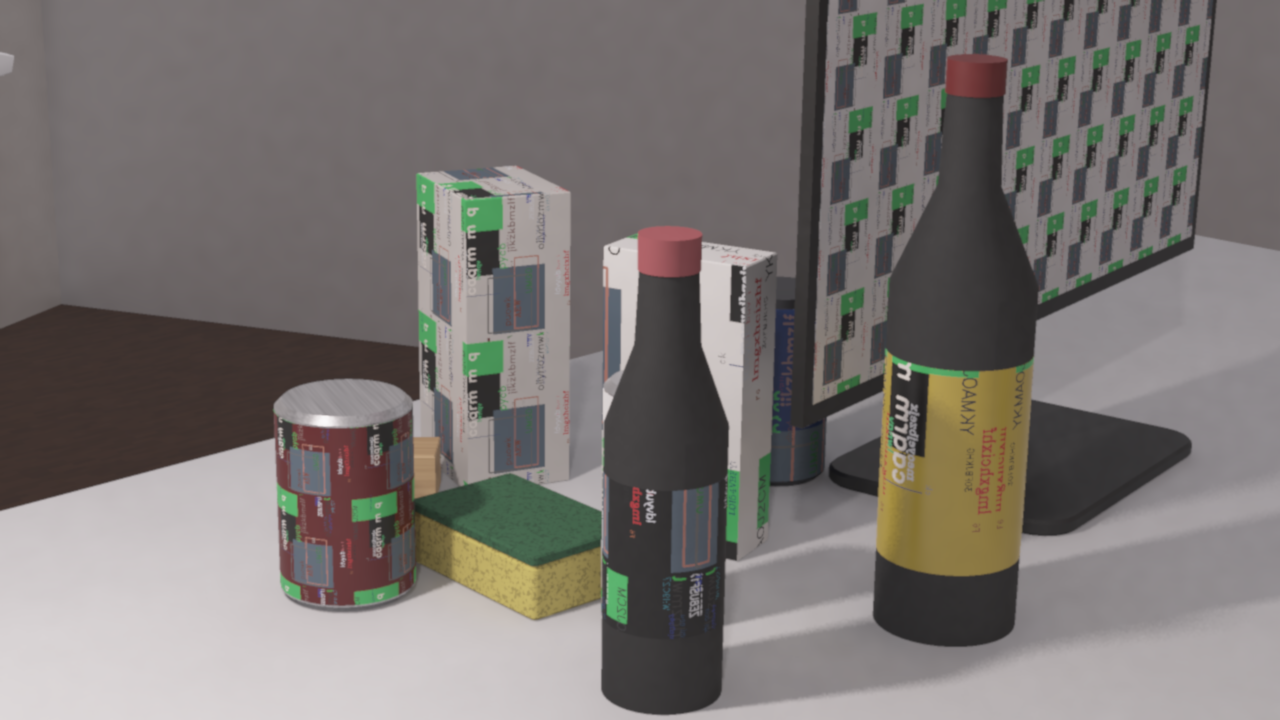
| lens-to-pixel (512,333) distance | 1.27 meters |
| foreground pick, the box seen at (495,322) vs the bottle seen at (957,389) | The bottle |
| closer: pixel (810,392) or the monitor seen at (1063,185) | Pixel (810,392) |
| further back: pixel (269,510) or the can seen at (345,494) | Pixel (269,510) |
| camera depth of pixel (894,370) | 1.06 meters |
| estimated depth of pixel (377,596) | 1.11 meters |
